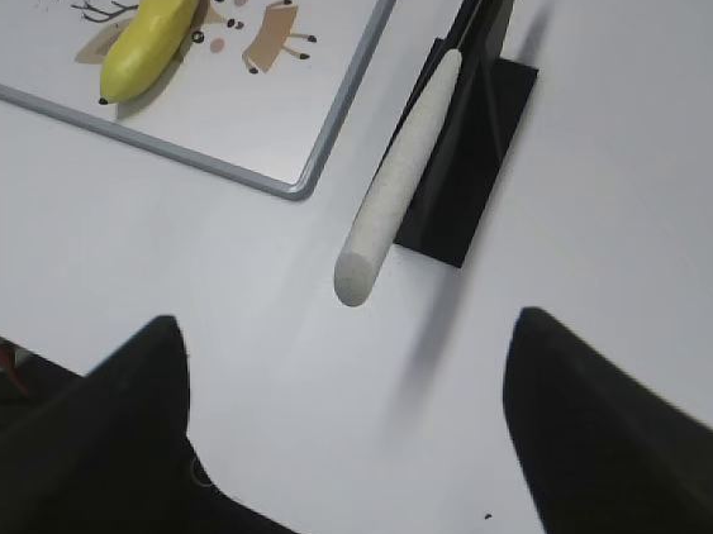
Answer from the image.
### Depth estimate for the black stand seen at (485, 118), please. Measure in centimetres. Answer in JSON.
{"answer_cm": 36.9}

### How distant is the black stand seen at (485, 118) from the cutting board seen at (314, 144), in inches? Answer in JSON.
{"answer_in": 4.8}

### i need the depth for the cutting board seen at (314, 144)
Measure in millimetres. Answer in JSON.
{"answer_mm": 429}

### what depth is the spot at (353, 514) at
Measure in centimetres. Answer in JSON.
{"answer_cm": 37.5}

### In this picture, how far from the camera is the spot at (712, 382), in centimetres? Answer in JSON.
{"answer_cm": 37.8}

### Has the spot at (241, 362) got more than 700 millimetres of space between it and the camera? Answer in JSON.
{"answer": false}

